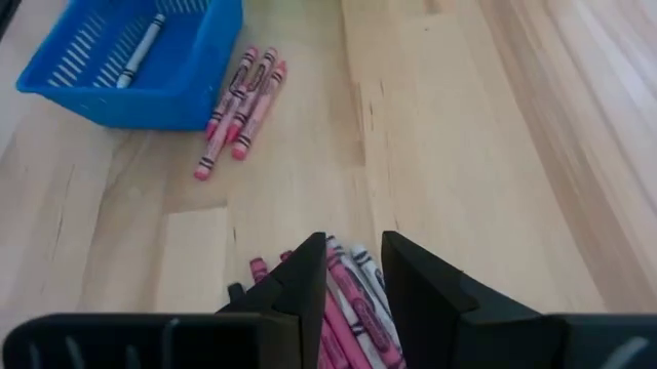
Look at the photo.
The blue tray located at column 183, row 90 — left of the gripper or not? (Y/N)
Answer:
Y.
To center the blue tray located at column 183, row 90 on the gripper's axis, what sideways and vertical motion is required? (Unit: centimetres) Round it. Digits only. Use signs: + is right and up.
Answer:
[-10, 4]
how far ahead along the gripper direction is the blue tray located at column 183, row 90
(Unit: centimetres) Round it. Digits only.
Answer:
11
